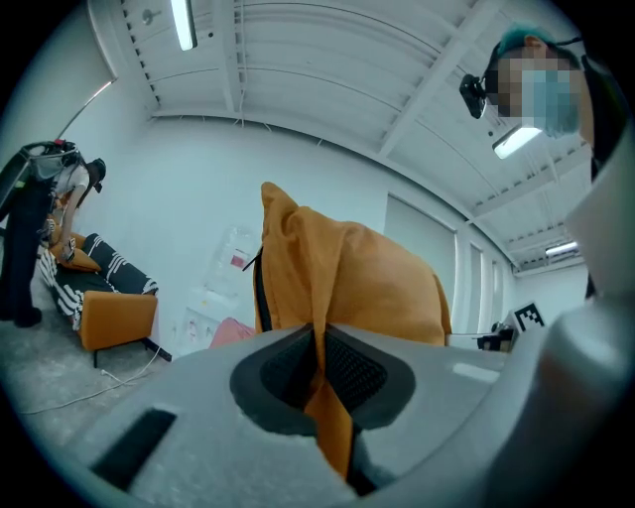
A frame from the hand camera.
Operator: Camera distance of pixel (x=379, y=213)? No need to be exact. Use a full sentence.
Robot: Along the camera's viewing axis, pixel (x=379, y=213) is 5 ft out.
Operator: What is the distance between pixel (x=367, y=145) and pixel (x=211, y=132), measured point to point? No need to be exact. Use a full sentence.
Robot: A straight line from pixel (x=367, y=145) to pixel (x=211, y=132) would be 7 ft long.
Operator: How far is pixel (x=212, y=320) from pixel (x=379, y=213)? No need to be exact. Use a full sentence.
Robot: From pixel (x=212, y=320) to pixel (x=379, y=213) it is 6 ft.
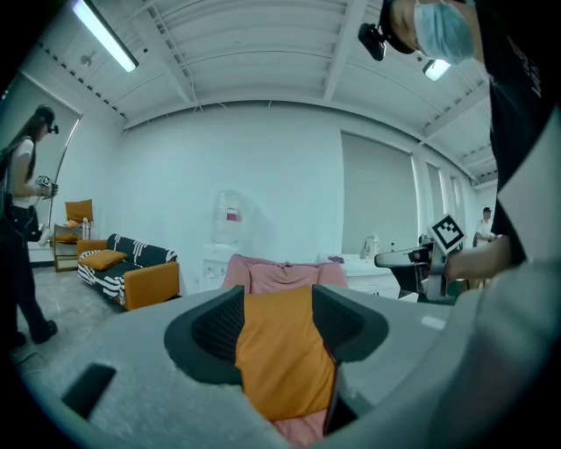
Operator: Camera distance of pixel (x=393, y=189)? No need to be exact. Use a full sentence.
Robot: Along the camera's viewing axis, pixel (x=393, y=189) is 5 ft out.
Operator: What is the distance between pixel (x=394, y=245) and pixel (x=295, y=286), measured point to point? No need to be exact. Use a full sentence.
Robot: A straight line from pixel (x=394, y=245) to pixel (x=295, y=286) would be 6 ft long.
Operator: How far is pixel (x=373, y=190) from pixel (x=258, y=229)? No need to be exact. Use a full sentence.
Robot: From pixel (x=373, y=190) to pixel (x=258, y=229) it is 5 ft.
